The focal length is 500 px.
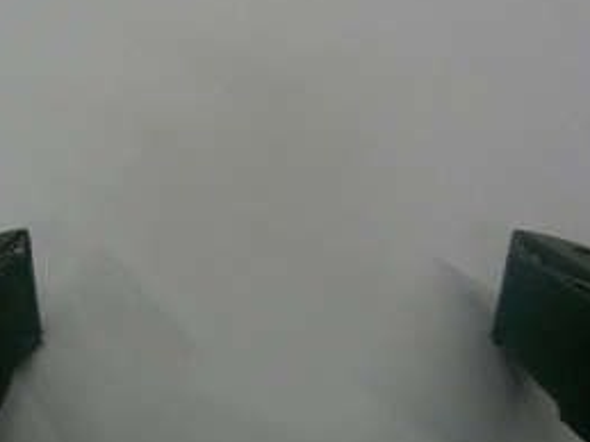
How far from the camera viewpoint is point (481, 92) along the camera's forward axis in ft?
0.488

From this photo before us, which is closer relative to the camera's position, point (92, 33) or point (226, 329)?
point (226, 329)

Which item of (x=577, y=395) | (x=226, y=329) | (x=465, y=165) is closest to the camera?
(x=577, y=395)

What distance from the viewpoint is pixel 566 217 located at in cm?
13.5

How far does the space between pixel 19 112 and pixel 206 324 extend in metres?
0.078

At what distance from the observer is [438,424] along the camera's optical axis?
11.1cm

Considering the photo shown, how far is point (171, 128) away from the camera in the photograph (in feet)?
0.428

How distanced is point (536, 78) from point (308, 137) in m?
0.070

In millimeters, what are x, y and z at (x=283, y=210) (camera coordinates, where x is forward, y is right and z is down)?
(125, -3, -3)

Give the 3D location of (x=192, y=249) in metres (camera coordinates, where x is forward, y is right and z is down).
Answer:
(0.118, -0.025, 0.007)

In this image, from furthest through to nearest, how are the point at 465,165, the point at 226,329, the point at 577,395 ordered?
the point at 465,165 > the point at 226,329 > the point at 577,395

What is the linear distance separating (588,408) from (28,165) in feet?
0.410

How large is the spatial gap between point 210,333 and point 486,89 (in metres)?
0.103

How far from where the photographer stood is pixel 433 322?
12.0 centimetres

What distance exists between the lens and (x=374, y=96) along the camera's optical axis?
143mm

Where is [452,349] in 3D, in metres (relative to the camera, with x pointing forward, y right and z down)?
(0.118, 0.035, 0.029)

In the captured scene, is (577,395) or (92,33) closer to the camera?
(577,395)

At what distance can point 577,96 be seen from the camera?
0.498ft

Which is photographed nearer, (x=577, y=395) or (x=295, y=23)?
(x=577, y=395)

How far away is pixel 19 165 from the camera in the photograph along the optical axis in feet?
0.393

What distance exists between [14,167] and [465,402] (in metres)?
0.122

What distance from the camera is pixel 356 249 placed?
12.4 centimetres

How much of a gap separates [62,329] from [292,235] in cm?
5.8
